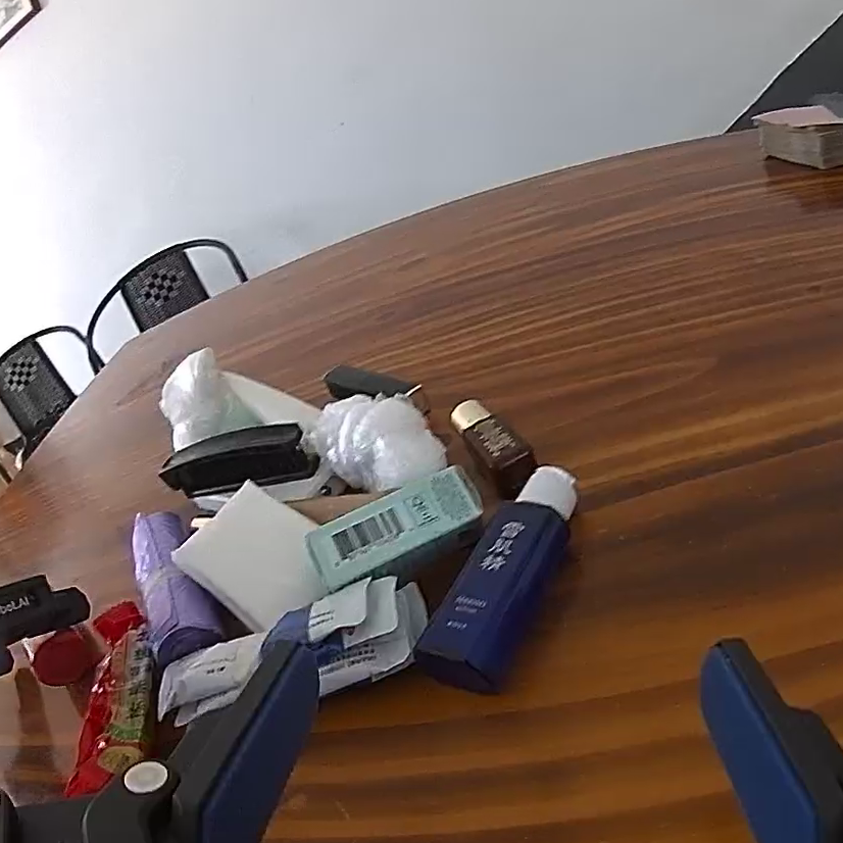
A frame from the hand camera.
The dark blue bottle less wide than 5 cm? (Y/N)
Y
